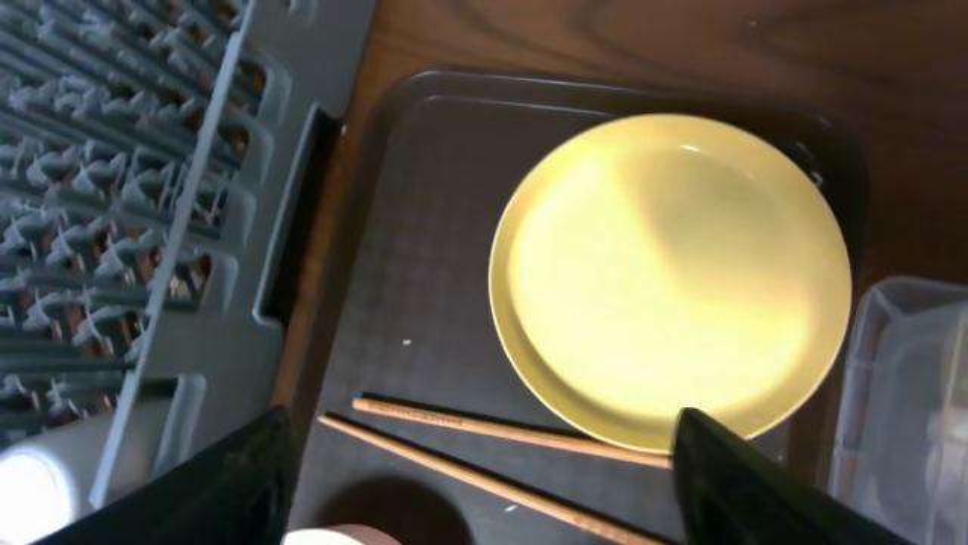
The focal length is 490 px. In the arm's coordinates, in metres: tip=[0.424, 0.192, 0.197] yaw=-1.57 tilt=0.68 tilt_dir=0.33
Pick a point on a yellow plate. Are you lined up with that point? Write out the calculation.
Yellow plate: at (675, 288)
Going straight down, the gripper lands at: (565, 401)
Error right in the picture ≈ 0.062 m
Error up in the picture ≈ 0.063 m
Picture right, in the arm's axes = (cos(yaw), sin(yaw)) = (cos(-1.57), sin(-1.57)) = (0.001, -1.000)
Picture up, in the arm's axes = (-sin(yaw), cos(yaw)) = (1.000, 0.001)
Move = error right × picture right + error up × picture up = 0.062 × (0.001, -1.000) + 0.063 × (1.000, 0.001) = (0.063, -0.062) m
New position = tip + move = (0.424, 0.192) + (0.063, -0.062) = (0.487, 0.130) m
Distance to move = √(0.063² + (-0.062)²) = 0.088 m
Lined up (within 0.02 m)? 0.088 ≥ 0.02, so no
